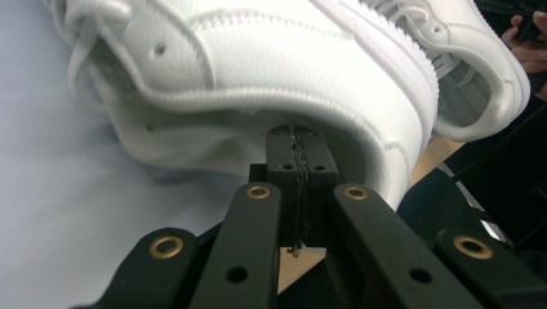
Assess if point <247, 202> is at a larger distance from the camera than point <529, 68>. No
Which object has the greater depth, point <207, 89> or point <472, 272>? Point <207, 89>
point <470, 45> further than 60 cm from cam No
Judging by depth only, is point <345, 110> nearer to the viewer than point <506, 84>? Yes
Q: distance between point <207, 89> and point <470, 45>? Around 27.3 cm
